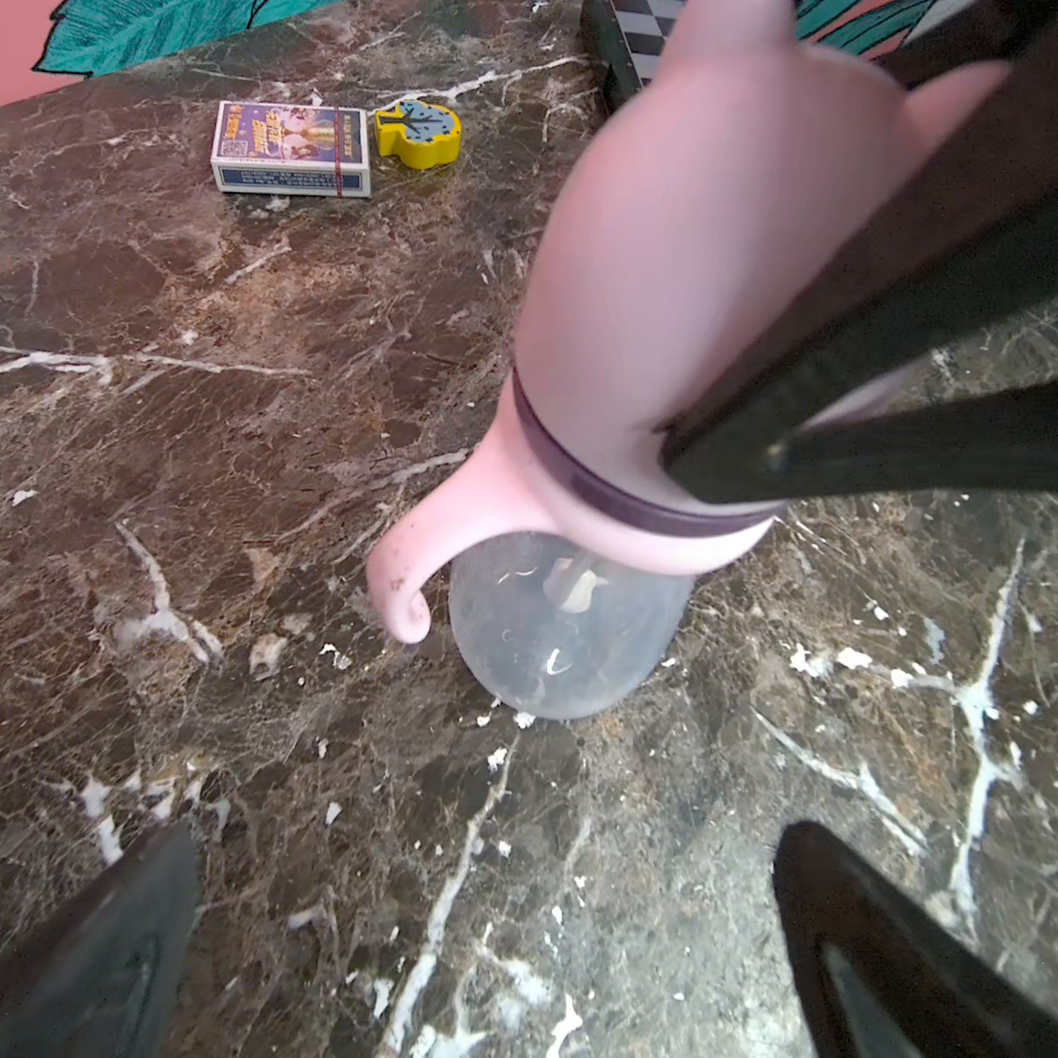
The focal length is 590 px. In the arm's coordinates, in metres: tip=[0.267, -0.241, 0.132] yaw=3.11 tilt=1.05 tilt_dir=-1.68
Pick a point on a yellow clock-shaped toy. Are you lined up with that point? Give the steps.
Yellow clock-shaped toy: pixel (419, 136)
Going straight down, the gripper lands at: (432, 888)
Error right in the picture: about -0.023 m
Error up in the picture: about 0.383 m
Picture right, in the arm's axes = (cos(yaw), sin(yaw)) = (cos(3.11), sin(3.11)) = (-1.000, 0.032)
Picture up, in the arm's axes = (-sin(yaw), cos(yaw)) = (-0.032, -1.000)
Move = error right * picture right + error up * picture up = -0.023 * (-1.000, 0.032) + 0.383 * (-0.032, -1.000) = (0.011, -0.384) m
New position = tip + move = (0.267, -0.241) + (0.011, -0.384) = (0.278, -0.625) m
Length of the move = sqrt(0.011^2 + (-0.384)^2) = 0.384 m
Lined up (within 0.02 m)? 0.384 >= 0.02, so no
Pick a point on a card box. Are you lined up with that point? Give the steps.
Card box: pixel (290, 148)
Going straight down, the gripper lands at: (432, 888)
Error right in the picture: about -0.096 m
Error up in the picture: about 0.347 m
Picture right, in the arm's axes = (cos(yaw), sin(yaw)) = (cos(3.11), sin(3.11)) = (-1.000, 0.032)
Picture up, in the arm's axes = (-sin(yaw), cos(yaw)) = (-0.032, -1.000)
Move = error right * picture right + error up * picture up = -0.096 * (-1.000, 0.032) + 0.347 * (-0.032, -1.000) = (0.085, -0.350) m
New position = tip + move = (0.267, -0.241) + (0.085, -0.350) = (0.352, -0.591) m
Length of the move = sqrt(0.085^2 + (-0.350)^2) = 0.360 m
Lined up (within 0.02 m)? 0.360 >= 0.02, so no
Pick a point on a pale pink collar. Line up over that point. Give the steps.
Pale pink collar: pixel (652, 540)
Going straight down, the gripper lands at: (432, 888)
Error right in the picture: about 0.032 m
Error up in the picture: about 0.046 m
Picture right, in the arm's axes = (cos(yaw), sin(yaw)) = (cos(3.11), sin(3.11)) = (-1.000, 0.032)
Picture up, in the arm's axes = (-sin(yaw), cos(yaw)) = (-0.032, -1.000)
Move = error right * picture right + error up * picture up = 0.032 * (-1.000, 0.032) + 0.046 * (-0.032, -1.000) = (-0.033, -0.045) m
New position = tip + move = (0.267, -0.241) + (-0.033, -0.045) = (0.234, -0.286) m
Length of the move = sqrt((-0.033)^2 + (-0.045)^2) = 0.056 m
Already lined up (within 0.02 m)? 0.056 >= 0.02, so no
